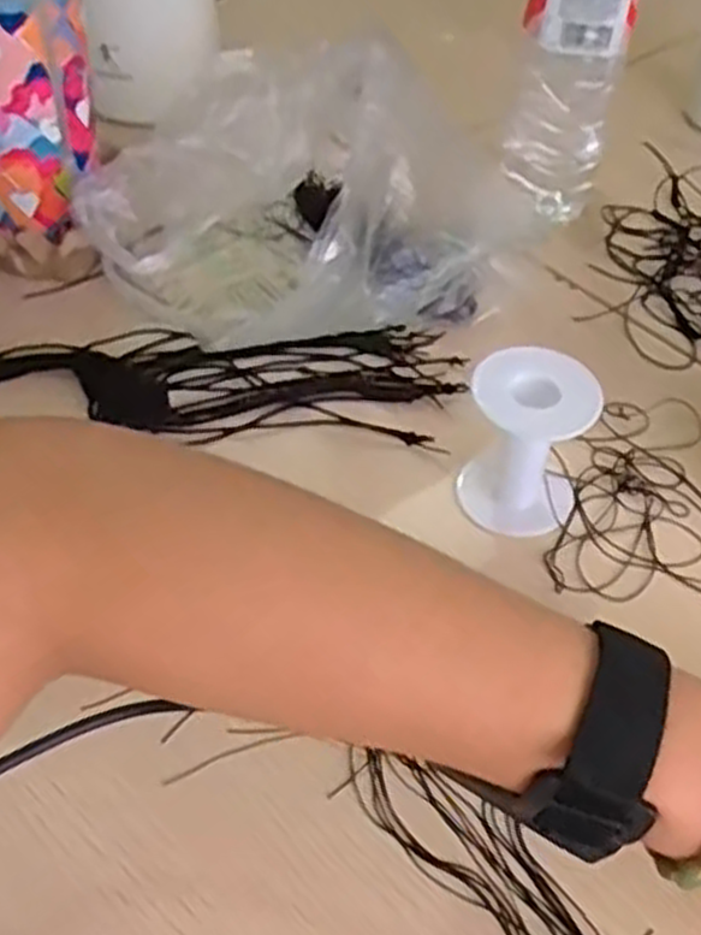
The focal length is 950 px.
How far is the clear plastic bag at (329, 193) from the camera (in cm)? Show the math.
Opposite edges: (74, 210), (530, 210)
Real size ≈ 24.3 cm
Size in the image = 530 − 74 = 456 px
Distance = focal length × real size ÷ size in the image = 950 × 24.3 ÷ 456 = 50.6 cm
